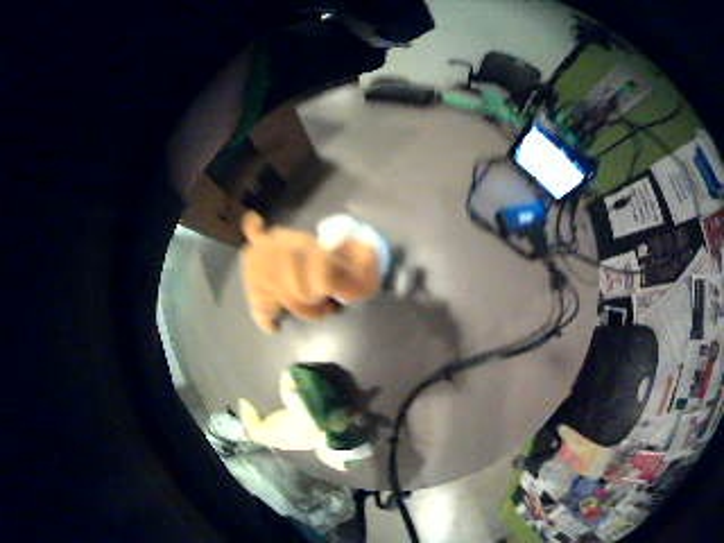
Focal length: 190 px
How much farther into the scene does pixel (442, 182) lie than pixel (406, 376)? Roughly is fine. Reply in plain English.

Subtracting the depth of pixel (406, 376) from that of pixel (442, 182) gives 51 mm.

Q: distance between pixel (406, 376) and pixel (507, 263)? Roughly is fine. Reply in plain English.

The straight-line distance between pixel (406, 376) and pixel (507, 263) is 208 mm.

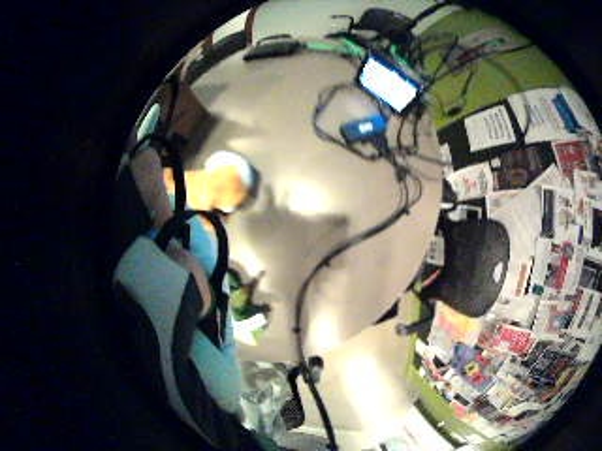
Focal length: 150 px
Q: distance between pixel (356, 228) and pixel (382, 141)? Roughly is fine. Reply in plain English.

The straight-line distance between pixel (356, 228) and pixel (382, 141) is 170 mm.

